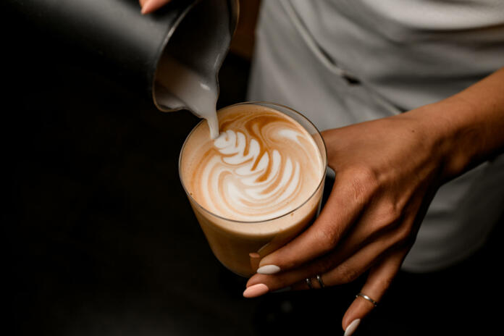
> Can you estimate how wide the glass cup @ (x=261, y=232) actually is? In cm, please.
roughly 9.3 cm
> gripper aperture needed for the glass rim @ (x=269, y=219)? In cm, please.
roughly 8.4 cm
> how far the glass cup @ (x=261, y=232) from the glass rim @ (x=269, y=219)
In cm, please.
roughly 1.1 cm
